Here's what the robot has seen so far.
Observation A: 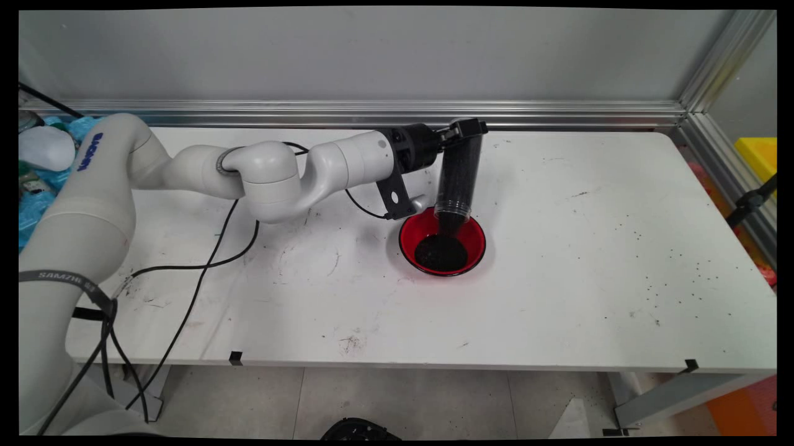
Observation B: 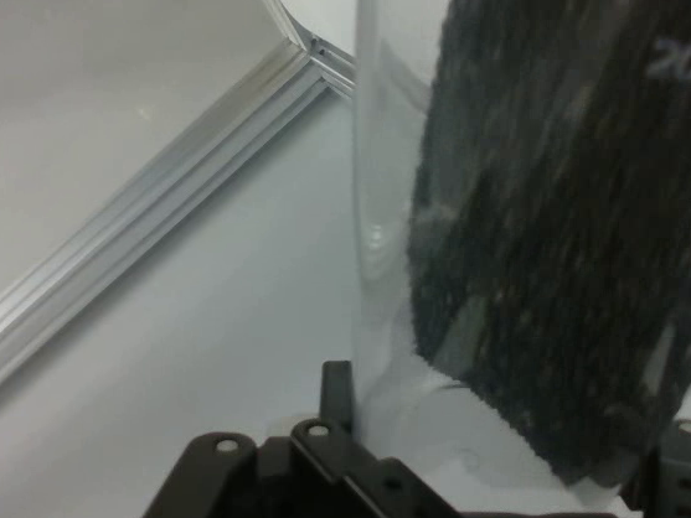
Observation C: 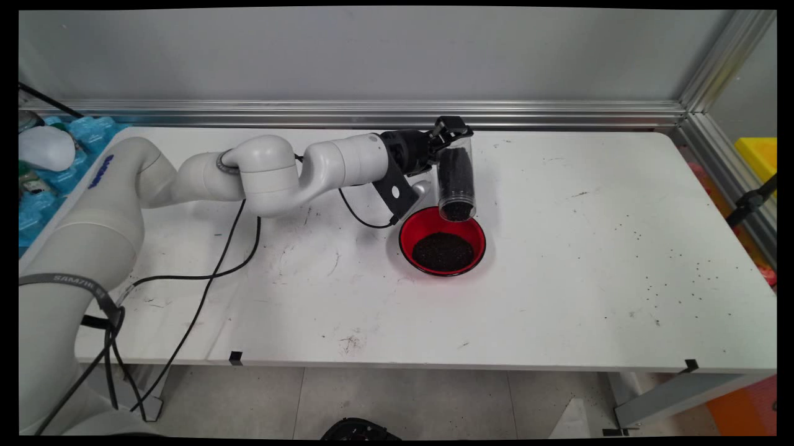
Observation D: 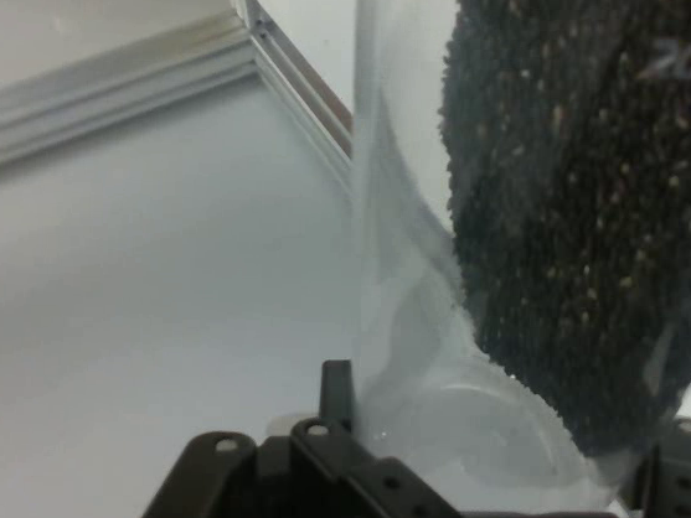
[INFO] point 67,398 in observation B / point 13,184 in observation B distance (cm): 38.8
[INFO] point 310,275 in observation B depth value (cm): 83.4
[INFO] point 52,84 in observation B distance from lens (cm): 120.2
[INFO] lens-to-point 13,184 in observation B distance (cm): 110.9
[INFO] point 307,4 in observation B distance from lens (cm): 67.6
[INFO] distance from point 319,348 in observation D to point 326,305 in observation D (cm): 5.1
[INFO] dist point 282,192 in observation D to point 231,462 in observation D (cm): 72.9
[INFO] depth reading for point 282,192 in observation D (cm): 84.2
